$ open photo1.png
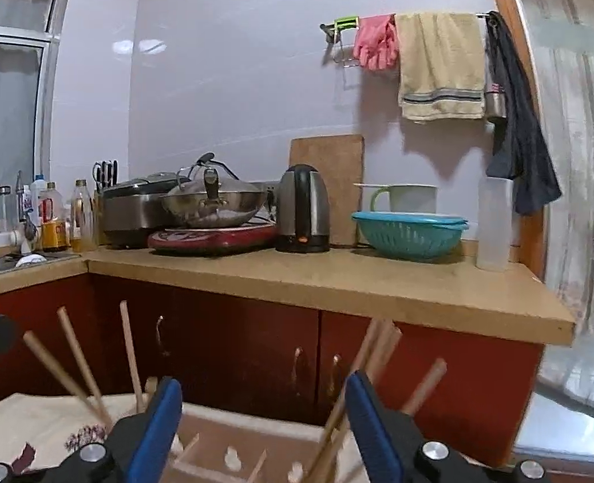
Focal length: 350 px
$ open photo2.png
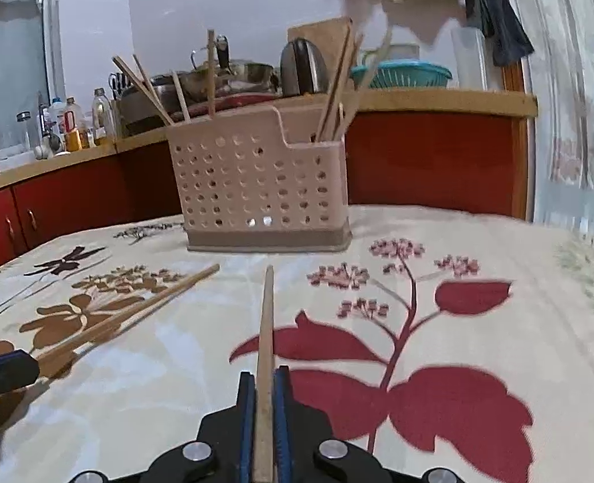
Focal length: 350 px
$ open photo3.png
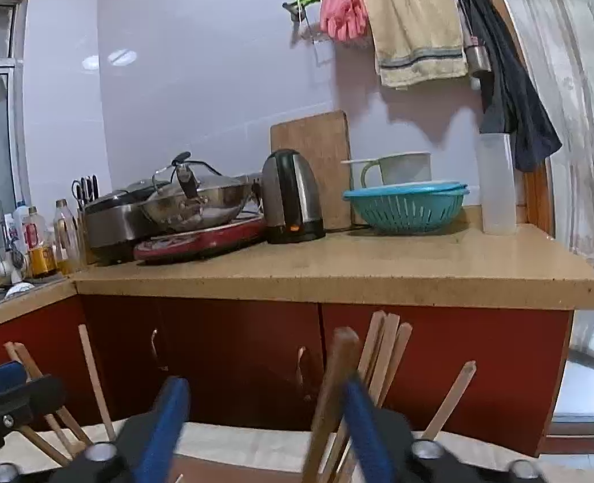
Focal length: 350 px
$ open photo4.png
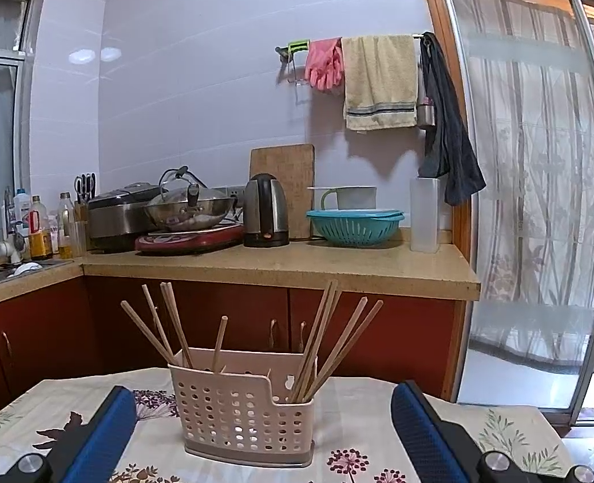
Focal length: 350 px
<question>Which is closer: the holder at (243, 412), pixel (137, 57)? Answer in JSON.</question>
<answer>{"estimate": "holder at (243, 412)"}</answer>
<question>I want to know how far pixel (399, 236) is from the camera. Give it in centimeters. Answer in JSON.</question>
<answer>{"estimate_cm": 120.1}</answer>
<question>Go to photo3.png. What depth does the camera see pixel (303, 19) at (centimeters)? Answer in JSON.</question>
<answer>{"estimate_cm": 98.6}</answer>
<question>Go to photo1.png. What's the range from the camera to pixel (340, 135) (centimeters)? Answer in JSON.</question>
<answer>{"estimate_cm": 109.6}</answer>
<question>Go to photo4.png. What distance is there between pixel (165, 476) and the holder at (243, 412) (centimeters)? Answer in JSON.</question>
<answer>{"estimate_cm": 14.7}</answer>
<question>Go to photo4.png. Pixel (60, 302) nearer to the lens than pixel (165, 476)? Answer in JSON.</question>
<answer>{"estimate": false}</answer>
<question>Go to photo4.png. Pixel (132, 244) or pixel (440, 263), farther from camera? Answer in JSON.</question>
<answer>{"estimate": "pixel (132, 244)"}</answer>
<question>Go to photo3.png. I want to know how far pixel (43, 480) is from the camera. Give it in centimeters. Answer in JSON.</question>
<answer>{"estimate_cm": 5.6}</answer>
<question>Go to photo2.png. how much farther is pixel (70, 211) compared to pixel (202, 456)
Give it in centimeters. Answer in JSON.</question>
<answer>{"estimate_cm": 81.7}</answer>
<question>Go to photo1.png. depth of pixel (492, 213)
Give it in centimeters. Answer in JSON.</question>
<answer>{"estimate_cm": 71.4}</answer>
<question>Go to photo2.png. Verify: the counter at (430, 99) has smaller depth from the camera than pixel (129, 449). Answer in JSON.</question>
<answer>{"estimate": false}</answer>
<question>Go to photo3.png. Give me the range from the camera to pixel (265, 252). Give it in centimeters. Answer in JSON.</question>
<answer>{"estimate_cm": 75.2}</answer>
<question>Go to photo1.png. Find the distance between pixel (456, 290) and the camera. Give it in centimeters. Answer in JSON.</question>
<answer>{"estimate_cm": 52.8}</answer>
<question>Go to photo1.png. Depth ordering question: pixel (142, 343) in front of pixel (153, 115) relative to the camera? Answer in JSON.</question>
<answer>{"estimate": true}</answer>
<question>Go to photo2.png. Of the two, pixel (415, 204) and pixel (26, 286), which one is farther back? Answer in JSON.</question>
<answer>{"estimate": "pixel (415, 204)"}</answer>
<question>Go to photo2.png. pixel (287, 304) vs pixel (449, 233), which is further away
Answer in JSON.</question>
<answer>{"estimate": "pixel (449, 233)"}</answer>
